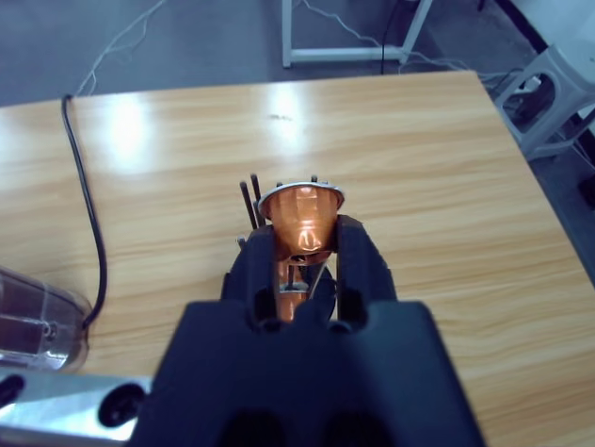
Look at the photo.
Q: What's the distance to point (409, 78) from the camera position?
A: About 0.503m
Q: What's the distance to point (203, 267) from the camera position?
A: About 0.339m
Q: What's the distance to the glossy copper-orange tapered capsule at (302, 219) from the camera position?
A: About 0.108m
Q: What's the distance to point (561, 354) from the camera position?
A: About 0.307m
Q: What's the distance to point (530, 100) from the camera position?
A: About 1.450m
